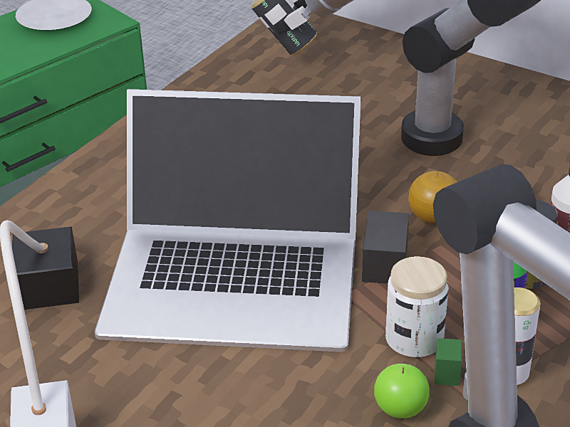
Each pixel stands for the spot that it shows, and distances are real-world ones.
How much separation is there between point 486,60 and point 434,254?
1.985ft

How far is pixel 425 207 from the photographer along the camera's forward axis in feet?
5.76

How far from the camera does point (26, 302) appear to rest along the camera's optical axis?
5.402ft

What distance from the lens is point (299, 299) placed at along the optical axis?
1644 millimetres

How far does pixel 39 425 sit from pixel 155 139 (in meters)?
0.55

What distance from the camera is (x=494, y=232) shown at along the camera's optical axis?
1118mm

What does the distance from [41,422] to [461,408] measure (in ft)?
1.76

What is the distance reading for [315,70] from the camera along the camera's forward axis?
218.2 centimetres

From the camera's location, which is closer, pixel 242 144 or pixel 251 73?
pixel 242 144

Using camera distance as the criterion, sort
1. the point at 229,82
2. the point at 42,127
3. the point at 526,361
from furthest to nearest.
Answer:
the point at 42,127
the point at 229,82
the point at 526,361

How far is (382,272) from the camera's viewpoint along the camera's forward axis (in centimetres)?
167.1

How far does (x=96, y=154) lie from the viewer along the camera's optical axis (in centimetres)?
196.9

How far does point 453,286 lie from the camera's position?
1676mm

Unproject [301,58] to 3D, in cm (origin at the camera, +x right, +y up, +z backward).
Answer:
(3.3, 30.3, -221.9)

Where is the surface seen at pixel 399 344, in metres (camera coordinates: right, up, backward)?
(0.155, -0.178, -1.550)

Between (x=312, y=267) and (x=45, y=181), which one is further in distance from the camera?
(x=45, y=181)

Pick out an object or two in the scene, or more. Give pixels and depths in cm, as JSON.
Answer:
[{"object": "laptop", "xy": [237, 221], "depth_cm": 176.3}, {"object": "block", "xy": [448, 361], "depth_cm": 149.1}]

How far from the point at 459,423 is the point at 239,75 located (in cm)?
107.1
